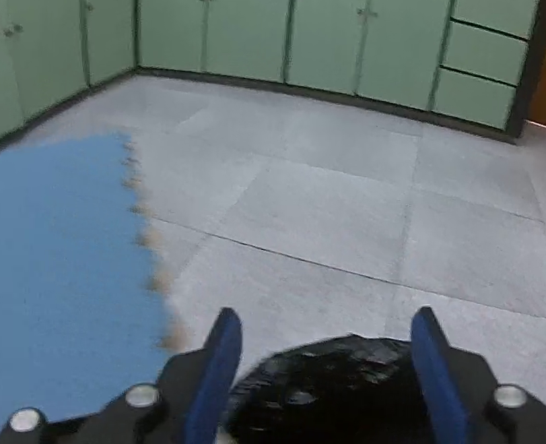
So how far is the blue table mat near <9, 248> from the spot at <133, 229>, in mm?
About 90 mm, straight-line.
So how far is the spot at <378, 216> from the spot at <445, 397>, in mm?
About 1158 mm, straight-line.
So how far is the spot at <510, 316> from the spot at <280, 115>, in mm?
About 1301 mm, straight-line.
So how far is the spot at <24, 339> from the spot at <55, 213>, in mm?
About 110 mm, straight-line.
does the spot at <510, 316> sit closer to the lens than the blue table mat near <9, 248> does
no
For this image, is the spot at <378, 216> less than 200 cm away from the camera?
yes
